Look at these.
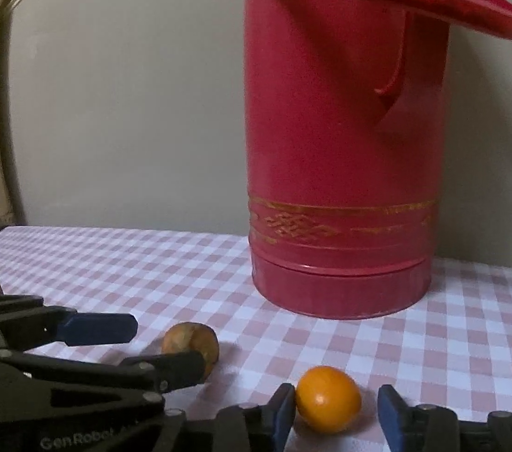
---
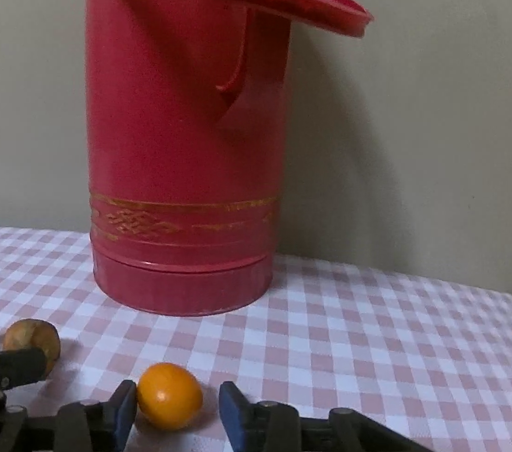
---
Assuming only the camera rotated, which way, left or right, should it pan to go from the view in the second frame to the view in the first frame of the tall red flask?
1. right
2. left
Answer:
2.
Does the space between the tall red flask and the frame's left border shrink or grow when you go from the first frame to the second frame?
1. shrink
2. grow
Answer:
1.
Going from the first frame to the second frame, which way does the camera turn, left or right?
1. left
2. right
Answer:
2.
